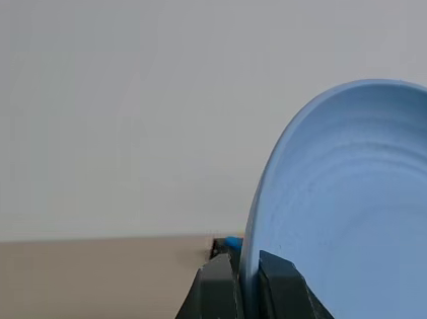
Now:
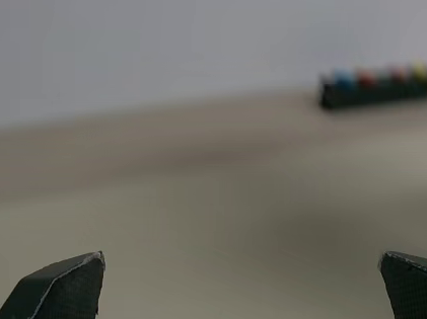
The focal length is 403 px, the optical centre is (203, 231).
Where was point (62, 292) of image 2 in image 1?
on the gripper
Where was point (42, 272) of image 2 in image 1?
on the gripper
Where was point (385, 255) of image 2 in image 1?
on the gripper
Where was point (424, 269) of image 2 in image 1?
on the gripper
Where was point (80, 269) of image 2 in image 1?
on the gripper
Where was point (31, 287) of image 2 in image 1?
on the gripper
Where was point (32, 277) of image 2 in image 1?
on the gripper
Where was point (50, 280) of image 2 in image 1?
on the gripper
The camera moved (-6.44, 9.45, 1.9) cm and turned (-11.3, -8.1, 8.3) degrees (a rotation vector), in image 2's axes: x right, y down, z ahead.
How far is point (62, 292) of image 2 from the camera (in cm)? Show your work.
In image 1: it moves with the camera, so can't triangulate
Depth by eye ≈ 7.7 cm
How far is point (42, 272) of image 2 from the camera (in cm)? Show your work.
In image 1: it moves with the camera, so can't triangulate
Depth by eye ≈ 8.1 cm
